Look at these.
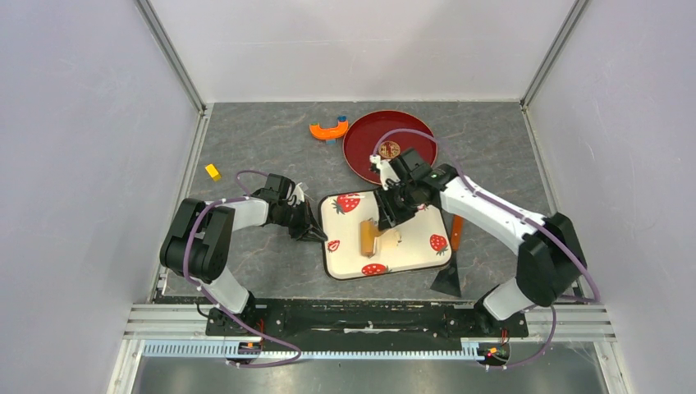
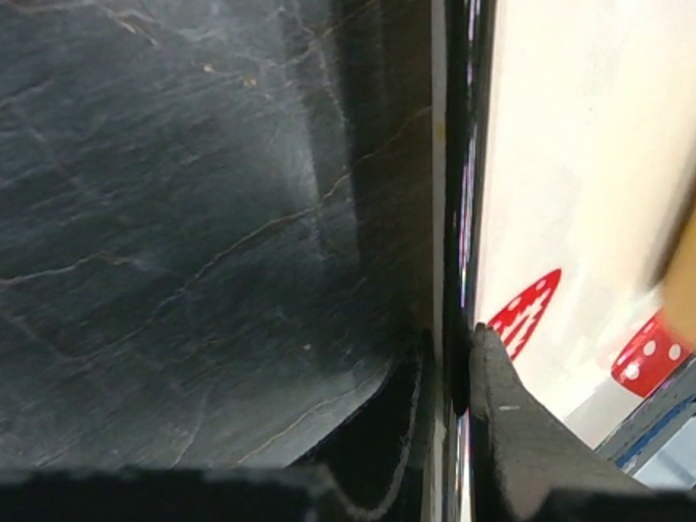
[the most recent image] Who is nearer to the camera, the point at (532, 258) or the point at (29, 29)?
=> the point at (29, 29)
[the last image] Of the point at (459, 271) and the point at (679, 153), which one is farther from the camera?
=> the point at (679, 153)
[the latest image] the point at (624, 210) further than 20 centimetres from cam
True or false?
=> false
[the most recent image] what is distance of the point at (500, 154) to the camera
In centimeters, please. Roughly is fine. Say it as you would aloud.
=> twelve centimetres
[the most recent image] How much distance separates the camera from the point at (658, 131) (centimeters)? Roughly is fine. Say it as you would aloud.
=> sixteen centimetres
